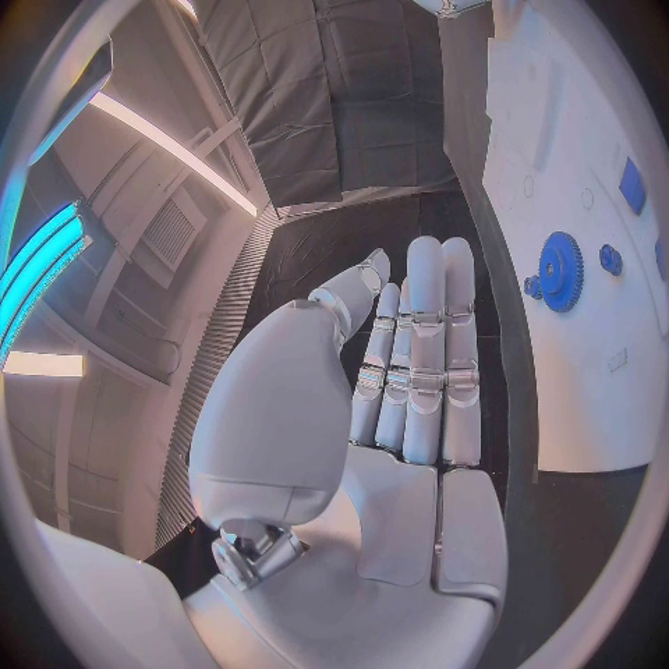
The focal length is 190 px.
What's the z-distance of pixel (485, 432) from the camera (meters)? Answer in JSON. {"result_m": 0.530}
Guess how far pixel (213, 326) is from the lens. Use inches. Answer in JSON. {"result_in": 56.5}
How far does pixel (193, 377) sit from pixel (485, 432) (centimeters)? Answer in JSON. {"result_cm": 192.9}
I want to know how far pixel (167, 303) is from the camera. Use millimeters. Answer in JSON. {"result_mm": 1419}
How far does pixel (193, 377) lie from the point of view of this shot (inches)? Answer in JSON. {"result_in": 51.9}
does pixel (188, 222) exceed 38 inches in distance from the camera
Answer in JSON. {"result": true}
